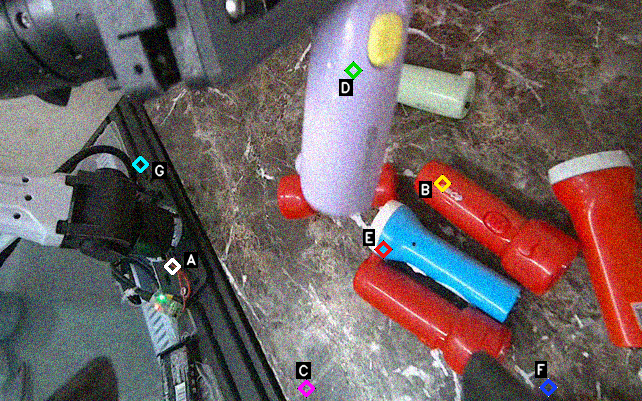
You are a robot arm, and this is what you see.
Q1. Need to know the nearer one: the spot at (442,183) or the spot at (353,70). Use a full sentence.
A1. In the comparison between the spot at (442,183) and the spot at (353,70), the closer to the camera is the spot at (353,70).

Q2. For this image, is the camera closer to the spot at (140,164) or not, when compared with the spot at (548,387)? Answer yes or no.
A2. no

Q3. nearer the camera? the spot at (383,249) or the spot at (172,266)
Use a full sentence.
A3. Comparing the spot at (383,249) and the spot at (172,266), the smaller distance from the camera belongs to the spot at (383,249).

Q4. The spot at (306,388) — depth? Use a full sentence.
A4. The distance between the lens and the spot at (306,388) is 0.381 m.

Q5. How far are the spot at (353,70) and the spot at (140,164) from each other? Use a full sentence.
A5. The real-world distance between the spot at (353,70) and the spot at (140,164) is approximately 0.540 m.

